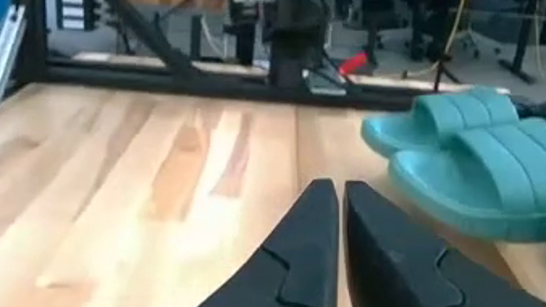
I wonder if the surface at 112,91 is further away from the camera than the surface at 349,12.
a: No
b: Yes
b: Yes
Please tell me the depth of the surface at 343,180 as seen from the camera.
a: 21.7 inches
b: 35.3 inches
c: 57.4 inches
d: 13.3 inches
a: 21.7 inches
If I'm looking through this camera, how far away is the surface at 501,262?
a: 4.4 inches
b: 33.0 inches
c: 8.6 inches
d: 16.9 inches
d: 16.9 inches
